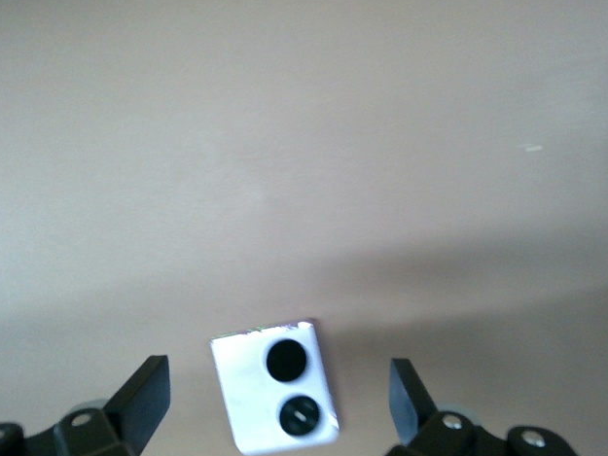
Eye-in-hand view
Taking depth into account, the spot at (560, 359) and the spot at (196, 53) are 34.4 cm apart.
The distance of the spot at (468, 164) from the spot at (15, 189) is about 35.5 cm.
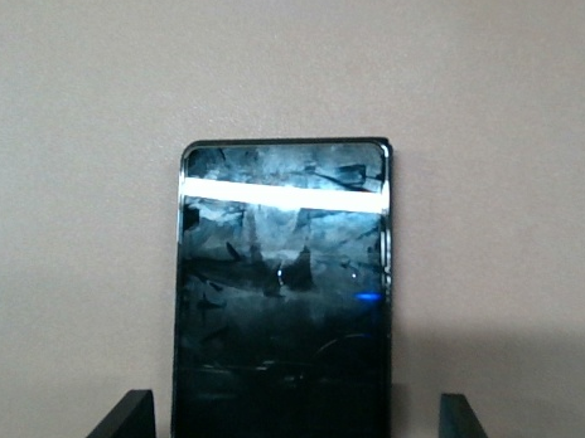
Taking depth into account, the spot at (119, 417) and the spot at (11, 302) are 8.6 cm apart.
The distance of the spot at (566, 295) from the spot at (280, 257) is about 9.7 cm.
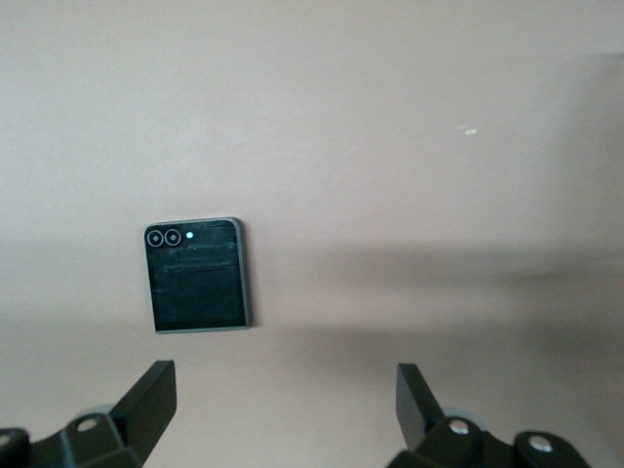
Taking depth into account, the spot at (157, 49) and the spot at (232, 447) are 31.9 cm apart.
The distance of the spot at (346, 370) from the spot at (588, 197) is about 21.8 cm.
